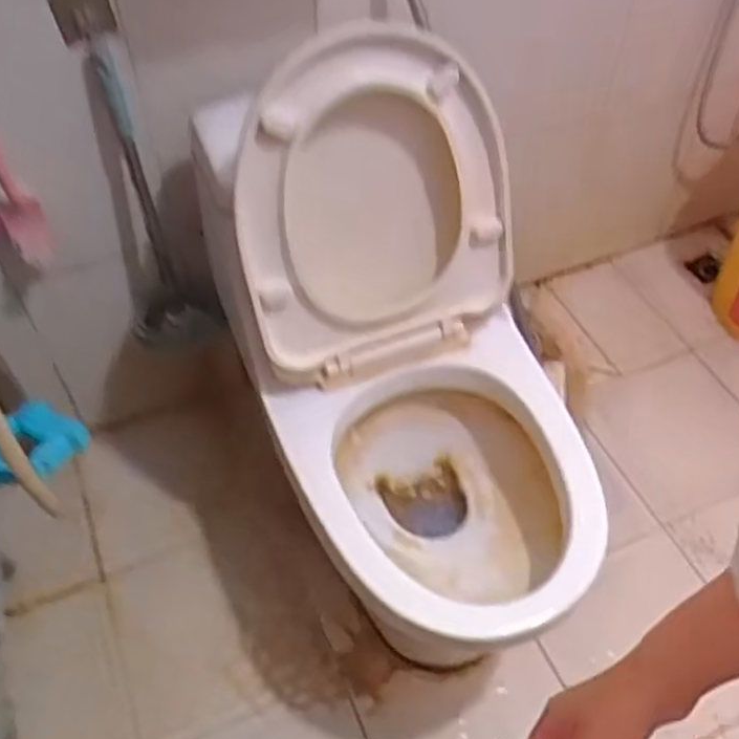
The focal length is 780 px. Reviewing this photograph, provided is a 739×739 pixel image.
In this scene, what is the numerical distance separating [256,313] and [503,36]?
560mm

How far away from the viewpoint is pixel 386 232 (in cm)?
89.8

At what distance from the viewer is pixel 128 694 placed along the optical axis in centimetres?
109.6

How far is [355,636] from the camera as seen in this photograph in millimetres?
1153

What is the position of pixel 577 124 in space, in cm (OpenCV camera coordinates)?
(36.1, -42.7, 134.5)

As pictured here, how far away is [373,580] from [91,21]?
70.6 centimetres

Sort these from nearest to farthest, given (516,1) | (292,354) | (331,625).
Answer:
(292,354) → (516,1) → (331,625)

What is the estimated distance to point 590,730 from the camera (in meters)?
0.47

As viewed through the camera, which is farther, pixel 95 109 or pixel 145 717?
pixel 145 717

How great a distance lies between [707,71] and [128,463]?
1.23m

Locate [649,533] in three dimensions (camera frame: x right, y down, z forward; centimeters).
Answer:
(44.7, 26.1, 124.5)

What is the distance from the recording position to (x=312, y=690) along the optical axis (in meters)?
1.13

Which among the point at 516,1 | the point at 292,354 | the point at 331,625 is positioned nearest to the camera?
the point at 292,354

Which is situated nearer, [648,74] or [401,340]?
[401,340]

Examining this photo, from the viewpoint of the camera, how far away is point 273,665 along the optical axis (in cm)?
114.8

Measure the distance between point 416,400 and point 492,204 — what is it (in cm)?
29.2

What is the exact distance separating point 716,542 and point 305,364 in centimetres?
74.0

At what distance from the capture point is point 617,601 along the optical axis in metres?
1.19

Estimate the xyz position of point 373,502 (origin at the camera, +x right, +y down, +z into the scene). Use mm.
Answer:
(6, 181, 1062)

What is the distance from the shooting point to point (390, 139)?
848 mm

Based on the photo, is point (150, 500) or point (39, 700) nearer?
point (39, 700)

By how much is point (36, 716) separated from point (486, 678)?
24.45 inches

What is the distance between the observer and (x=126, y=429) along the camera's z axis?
1313mm
